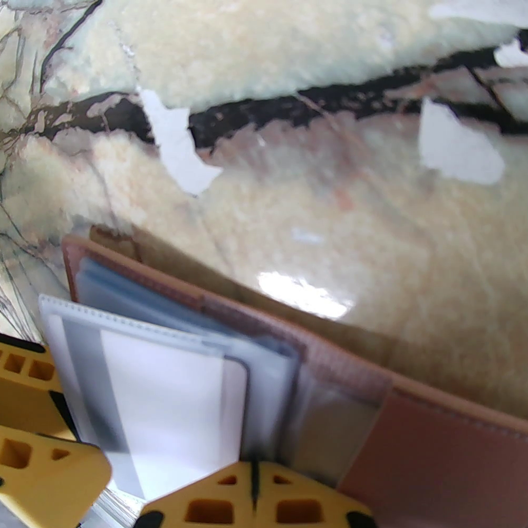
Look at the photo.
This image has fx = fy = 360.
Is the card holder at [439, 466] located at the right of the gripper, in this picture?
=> yes
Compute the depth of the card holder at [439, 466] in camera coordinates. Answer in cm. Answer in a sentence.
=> The camera is 5.4 centimeters from the card holder at [439, 466].
